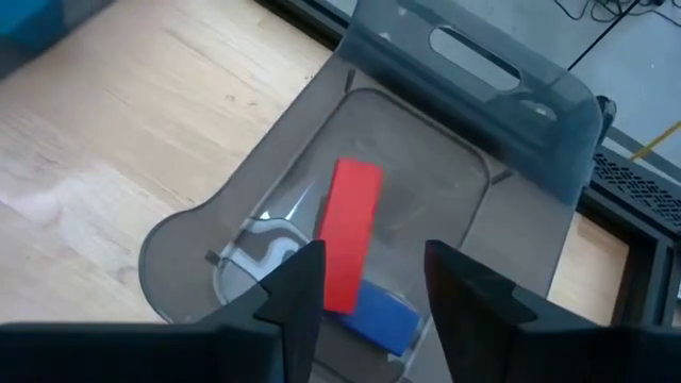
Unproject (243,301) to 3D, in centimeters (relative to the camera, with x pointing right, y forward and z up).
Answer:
(-1.9, 6.6, -2.1)

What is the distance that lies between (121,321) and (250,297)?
0.15 metres

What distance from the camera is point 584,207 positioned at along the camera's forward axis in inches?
9.61

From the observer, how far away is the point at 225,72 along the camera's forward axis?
0.771 feet

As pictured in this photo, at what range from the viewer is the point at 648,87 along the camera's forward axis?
1546 millimetres

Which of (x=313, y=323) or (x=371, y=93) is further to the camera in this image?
(x=371, y=93)

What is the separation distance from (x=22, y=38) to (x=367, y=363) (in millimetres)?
273

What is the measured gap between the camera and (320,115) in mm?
236

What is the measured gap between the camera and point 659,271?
22.2 cm

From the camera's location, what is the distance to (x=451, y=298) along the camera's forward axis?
83 millimetres

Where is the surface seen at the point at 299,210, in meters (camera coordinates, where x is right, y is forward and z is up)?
(-0.026, 0.211, -0.010)

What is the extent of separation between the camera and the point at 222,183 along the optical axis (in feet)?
0.69

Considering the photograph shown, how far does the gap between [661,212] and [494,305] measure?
252mm

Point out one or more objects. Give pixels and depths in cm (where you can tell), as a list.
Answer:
- red block (350,228)
- blue block (383,313): 18.7 cm
- clear grey bin (468,64)

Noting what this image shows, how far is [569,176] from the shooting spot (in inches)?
8.86

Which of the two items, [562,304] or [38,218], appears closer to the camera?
[38,218]

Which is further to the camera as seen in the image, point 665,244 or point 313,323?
point 665,244

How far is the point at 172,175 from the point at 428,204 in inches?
6.31
